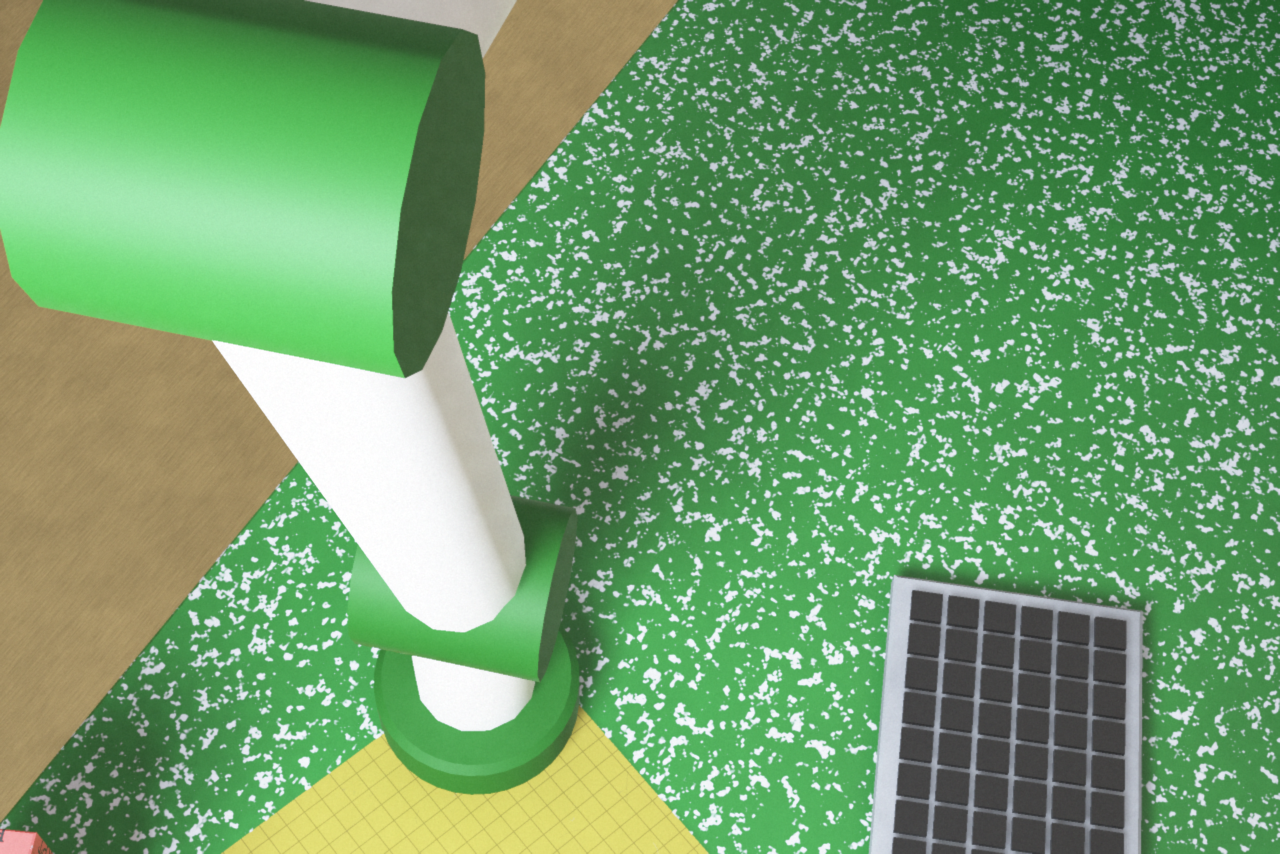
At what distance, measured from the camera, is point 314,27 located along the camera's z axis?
0.380 meters

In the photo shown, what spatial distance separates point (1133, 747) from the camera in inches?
36.25

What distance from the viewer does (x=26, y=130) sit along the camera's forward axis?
371 mm

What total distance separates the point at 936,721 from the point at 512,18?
1243 millimetres

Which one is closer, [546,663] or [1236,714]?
[546,663]

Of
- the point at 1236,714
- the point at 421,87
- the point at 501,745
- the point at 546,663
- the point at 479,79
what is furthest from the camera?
the point at 1236,714

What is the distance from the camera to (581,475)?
100.5 centimetres

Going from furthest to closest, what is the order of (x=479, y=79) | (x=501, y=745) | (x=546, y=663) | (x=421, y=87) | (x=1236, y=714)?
(x=1236, y=714) → (x=501, y=745) → (x=546, y=663) → (x=479, y=79) → (x=421, y=87)

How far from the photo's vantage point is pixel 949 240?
1.093 m

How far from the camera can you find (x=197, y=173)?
368 millimetres

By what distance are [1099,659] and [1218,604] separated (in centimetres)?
8.5

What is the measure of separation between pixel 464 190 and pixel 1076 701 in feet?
1.966

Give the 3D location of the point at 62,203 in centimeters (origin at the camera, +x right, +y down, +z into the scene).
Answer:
(-11.7, -4.5, 37.5)

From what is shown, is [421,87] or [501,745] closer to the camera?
[421,87]

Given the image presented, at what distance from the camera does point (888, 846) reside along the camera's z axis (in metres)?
0.891

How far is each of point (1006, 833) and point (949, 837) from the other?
2.9 centimetres

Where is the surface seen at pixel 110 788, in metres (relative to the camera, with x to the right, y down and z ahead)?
(-0.260, 0.178, 0.908)

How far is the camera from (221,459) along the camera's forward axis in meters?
1.699

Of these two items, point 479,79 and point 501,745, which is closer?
point 479,79

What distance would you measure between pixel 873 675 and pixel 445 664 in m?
0.243

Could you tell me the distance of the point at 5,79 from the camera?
1917 millimetres

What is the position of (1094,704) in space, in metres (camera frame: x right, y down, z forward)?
(0.229, 0.140, 0.929)

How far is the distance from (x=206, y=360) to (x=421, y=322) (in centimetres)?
139.5
